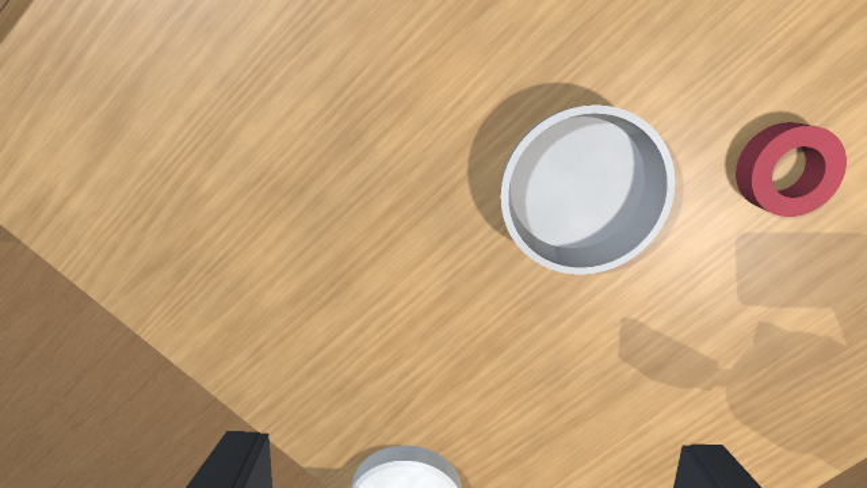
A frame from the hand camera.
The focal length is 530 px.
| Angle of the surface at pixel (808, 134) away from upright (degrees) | 90 deg |
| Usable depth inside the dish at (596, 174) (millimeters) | 25 millimetres |
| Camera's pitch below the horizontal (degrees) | 71 deg |
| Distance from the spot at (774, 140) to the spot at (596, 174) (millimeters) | 104 millimetres |
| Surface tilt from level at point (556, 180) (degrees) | 0 deg |
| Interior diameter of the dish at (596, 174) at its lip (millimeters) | 95 millimetres |
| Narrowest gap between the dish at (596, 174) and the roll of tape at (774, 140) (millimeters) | 53 millimetres |
